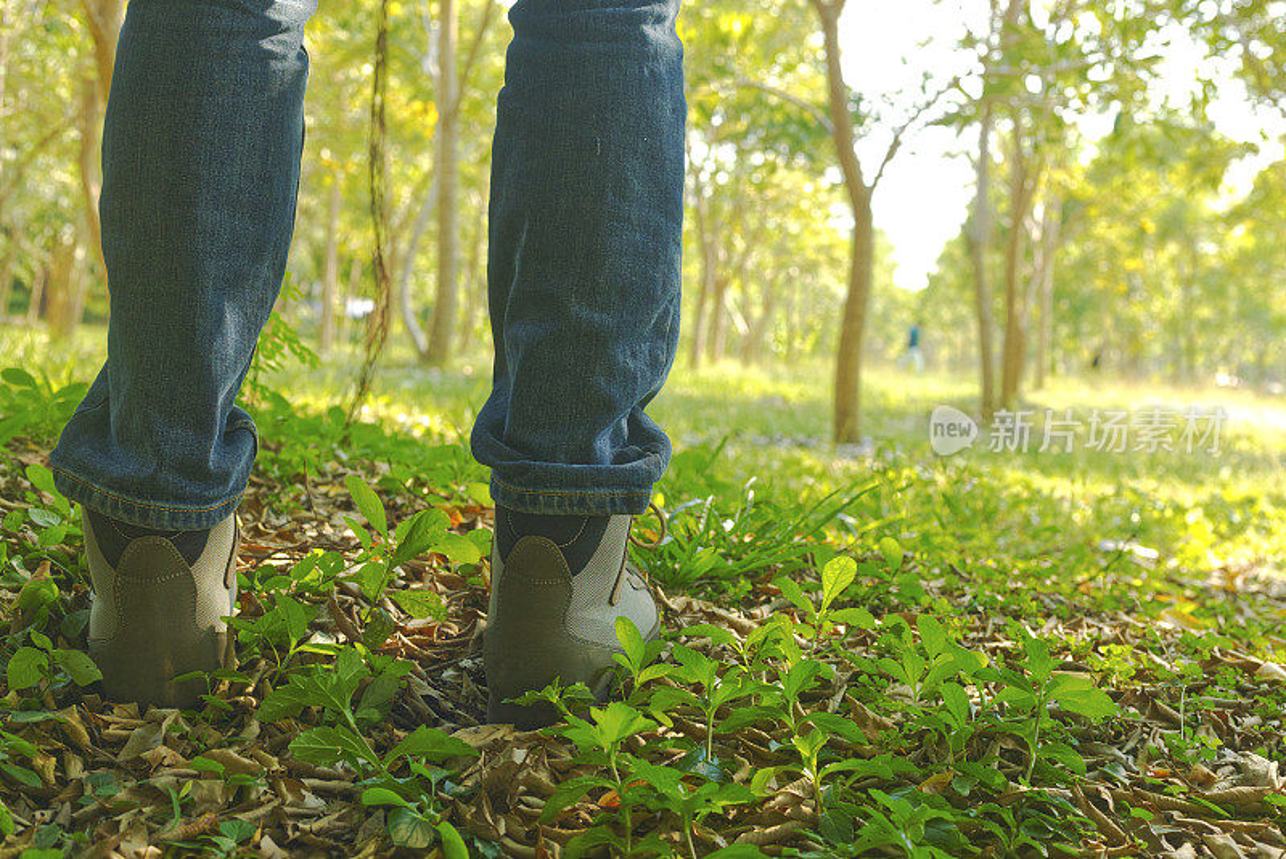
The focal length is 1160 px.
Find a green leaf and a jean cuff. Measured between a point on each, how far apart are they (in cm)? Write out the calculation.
Green leaf: pixel (430, 747), depth ~ 75.4 cm
Jean cuff: pixel (142, 507), depth ~ 76.7 cm
Gap in the image plane ~ 24.7 cm
Depth gap = 76.7 - 75.4 = 1.3 cm
Straight-line distance = sqrt(gap in the image plane**2 + depth gap**2) = sqrt(24.7**2 + 1.3**2) = 24.7 cm
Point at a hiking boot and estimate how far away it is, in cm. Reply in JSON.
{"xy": [560, 615], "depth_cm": 83.4}
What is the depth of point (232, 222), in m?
0.772
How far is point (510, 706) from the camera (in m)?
0.843
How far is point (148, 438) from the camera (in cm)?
75.7
